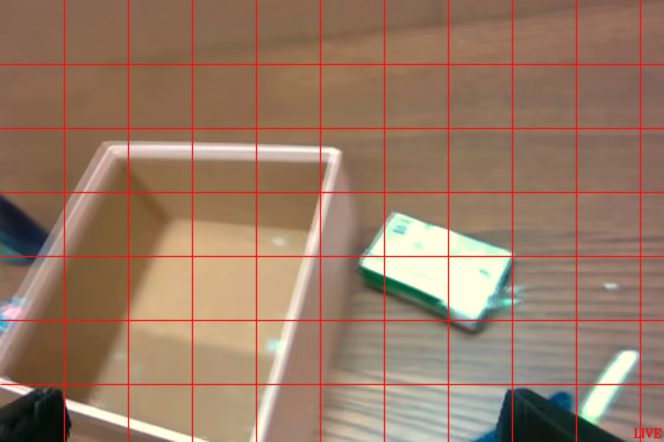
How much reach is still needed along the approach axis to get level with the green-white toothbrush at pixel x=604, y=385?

141 mm.

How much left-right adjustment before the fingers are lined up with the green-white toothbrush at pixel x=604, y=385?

197 mm to the right.

